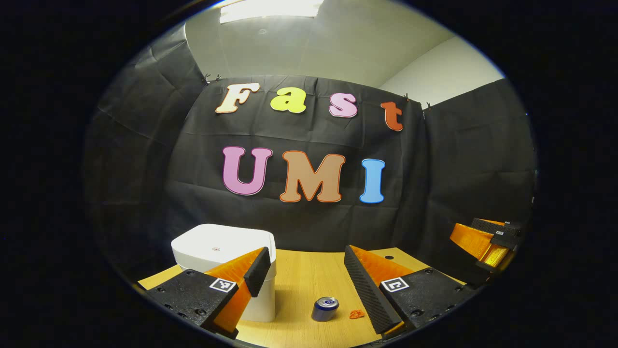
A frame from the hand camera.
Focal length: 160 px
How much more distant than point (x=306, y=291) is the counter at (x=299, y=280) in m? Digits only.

0.07

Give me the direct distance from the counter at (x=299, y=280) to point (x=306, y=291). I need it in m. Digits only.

0.08

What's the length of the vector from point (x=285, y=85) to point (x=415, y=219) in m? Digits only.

1.23

